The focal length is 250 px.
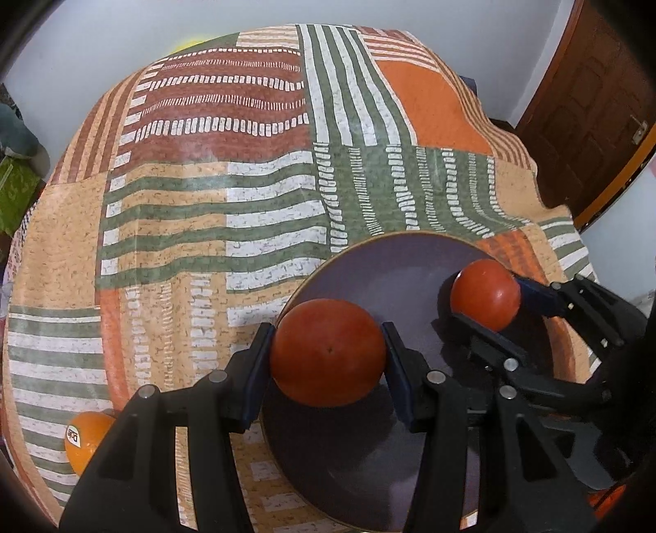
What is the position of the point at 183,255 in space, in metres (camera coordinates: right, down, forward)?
(-0.100, -0.006, 0.154)

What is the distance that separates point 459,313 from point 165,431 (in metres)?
0.143

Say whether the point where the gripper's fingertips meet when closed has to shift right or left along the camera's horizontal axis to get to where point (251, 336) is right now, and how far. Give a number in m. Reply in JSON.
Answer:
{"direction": "left", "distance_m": 0.047}

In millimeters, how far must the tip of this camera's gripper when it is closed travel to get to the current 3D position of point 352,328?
41

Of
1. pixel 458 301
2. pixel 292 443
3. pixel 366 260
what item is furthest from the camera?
pixel 366 260

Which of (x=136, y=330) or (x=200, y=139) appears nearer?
(x=136, y=330)

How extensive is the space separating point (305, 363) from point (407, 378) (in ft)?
0.118

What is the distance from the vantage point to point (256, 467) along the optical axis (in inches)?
4.08

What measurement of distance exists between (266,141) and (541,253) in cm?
28.2

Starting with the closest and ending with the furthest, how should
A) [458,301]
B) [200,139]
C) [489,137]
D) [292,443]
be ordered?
[292,443], [458,301], [200,139], [489,137]

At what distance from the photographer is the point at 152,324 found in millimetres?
137

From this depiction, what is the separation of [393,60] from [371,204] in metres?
0.260

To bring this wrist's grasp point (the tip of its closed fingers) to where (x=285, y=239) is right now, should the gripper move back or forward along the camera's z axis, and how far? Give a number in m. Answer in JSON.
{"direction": "forward", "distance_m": 0.044}

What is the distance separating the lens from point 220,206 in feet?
0.585

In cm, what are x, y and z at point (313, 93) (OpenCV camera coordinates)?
(-1.6, -18.1, 22.2)

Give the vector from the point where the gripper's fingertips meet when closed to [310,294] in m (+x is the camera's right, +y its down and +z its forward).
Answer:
(-0.010, -0.018, 0.009)

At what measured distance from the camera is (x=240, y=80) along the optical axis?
201 mm

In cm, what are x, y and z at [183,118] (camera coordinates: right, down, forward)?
(-13.2, -13.4, 17.3)

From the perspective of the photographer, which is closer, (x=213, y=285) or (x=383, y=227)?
(x=213, y=285)

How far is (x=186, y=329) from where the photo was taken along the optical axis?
0.435ft

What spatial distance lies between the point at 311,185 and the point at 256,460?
0.643ft

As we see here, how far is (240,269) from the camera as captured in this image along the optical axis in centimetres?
16.4

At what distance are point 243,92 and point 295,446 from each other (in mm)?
293

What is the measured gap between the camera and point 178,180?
0.168 m

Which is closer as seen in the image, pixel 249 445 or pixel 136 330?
pixel 249 445

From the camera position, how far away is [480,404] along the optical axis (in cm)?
6.2

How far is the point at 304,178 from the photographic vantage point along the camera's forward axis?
191mm
